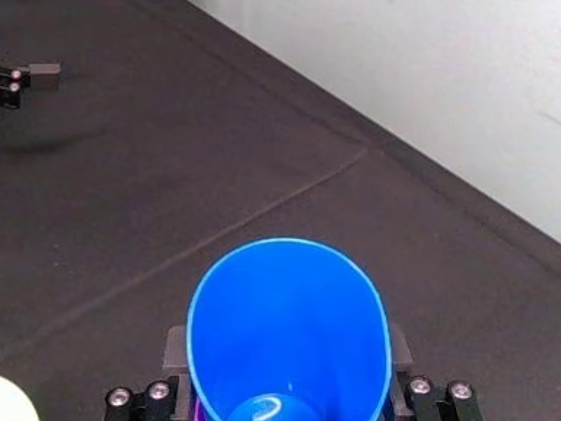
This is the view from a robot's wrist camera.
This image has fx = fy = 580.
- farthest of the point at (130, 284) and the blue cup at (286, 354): the point at (130, 284)
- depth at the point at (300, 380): 205 mm
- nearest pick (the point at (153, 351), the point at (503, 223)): the point at (153, 351)
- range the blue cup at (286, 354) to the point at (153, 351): 142 mm
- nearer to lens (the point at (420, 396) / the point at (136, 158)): the point at (420, 396)
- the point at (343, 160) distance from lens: 472 mm
